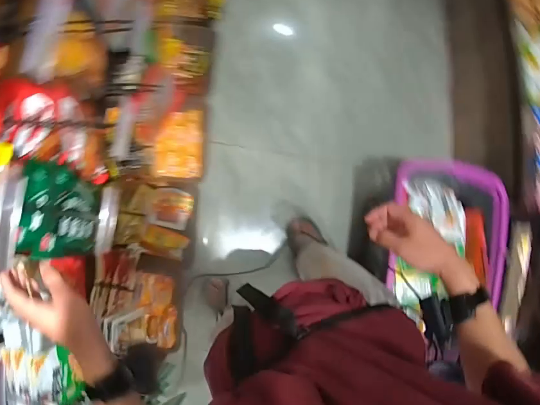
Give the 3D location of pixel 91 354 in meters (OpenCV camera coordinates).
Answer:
(-0.201, 0.177, 0.397)

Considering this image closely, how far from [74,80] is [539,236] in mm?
1280

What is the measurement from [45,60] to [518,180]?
1234 mm

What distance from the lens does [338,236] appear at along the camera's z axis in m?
1.450

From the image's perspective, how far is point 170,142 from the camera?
1259 mm

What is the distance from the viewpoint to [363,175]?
1483 mm

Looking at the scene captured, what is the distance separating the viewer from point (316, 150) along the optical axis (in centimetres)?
151.3

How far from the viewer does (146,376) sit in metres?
0.450

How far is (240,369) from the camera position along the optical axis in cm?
53.2

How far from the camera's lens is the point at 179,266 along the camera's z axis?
126.3 cm

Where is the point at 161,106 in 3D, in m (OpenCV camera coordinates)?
(-0.294, -0.273, 1.054)

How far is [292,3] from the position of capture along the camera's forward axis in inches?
56.66

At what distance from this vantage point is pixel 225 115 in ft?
4.852

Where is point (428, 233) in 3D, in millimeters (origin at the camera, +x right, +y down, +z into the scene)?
(221, 39, 514)
